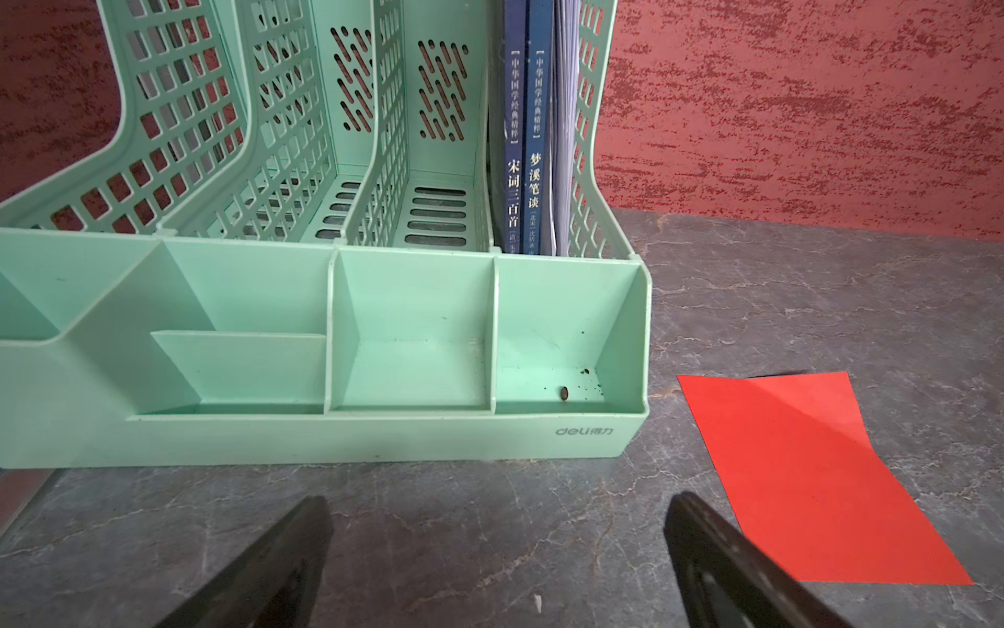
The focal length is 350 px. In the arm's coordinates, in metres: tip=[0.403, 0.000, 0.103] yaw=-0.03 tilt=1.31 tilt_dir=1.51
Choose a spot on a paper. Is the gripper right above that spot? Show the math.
Paper: at (824, 508)
Where the gripper would land: (475, 599)
Gap right in the picture ~ 0.201 m
Gap up in the picture ~ 0.042 m
Picture right, in the arm's axes = (cos(yaw), sin(yaw)) = (cos(-0.03), sin(-0.03)) = (1.000, -0.030)
Picture up, in the arm's axes = (-sin(yaw), cos(yaw)) = (0.030, 1.000)
Move = gap right * picture right + gap up * picture up = 0.201 * (1.000, -0.030) + 0.042 * (0.030, 1.000) = (0.202, 0.036) m
New position = tip + move = (0.403, 0.000) + (0.202, 0.036) = (0.605, 0.036) m
Length of the move = sqrt(0.202**2 + 0.036**2) = 0.205 m
Lined up (within 0.02 m)? 0.205 >= 0.02, so no
